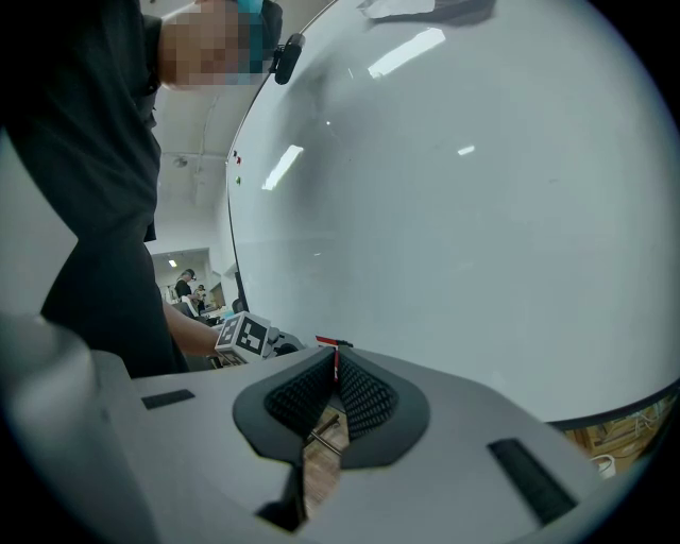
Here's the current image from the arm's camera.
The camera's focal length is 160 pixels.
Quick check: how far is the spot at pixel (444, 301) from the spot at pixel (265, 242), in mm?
411 mm
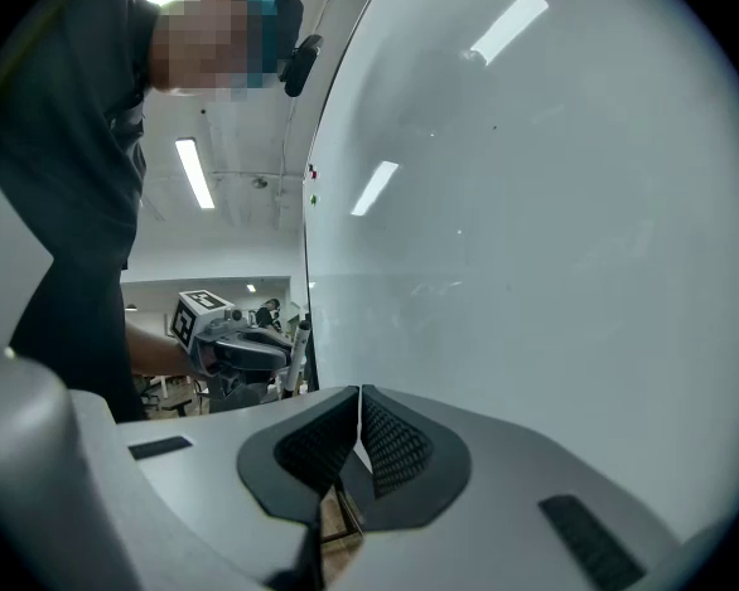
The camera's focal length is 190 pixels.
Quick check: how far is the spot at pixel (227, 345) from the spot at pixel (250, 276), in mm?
3504 mm
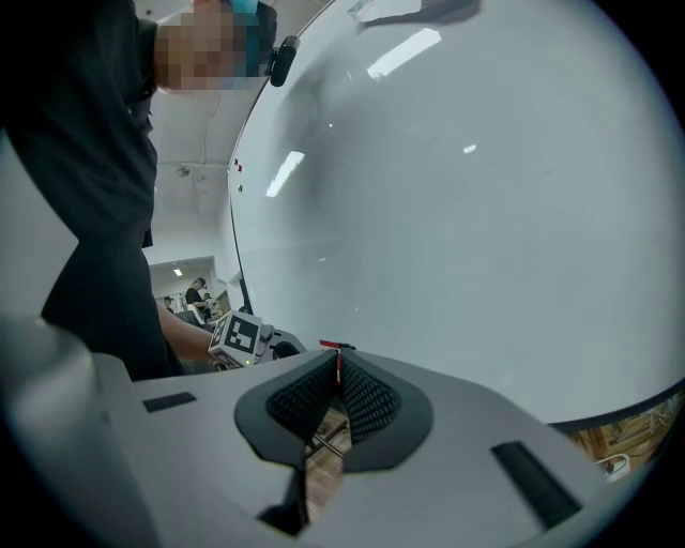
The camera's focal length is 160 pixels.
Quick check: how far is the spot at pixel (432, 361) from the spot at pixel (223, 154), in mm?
2839 mm
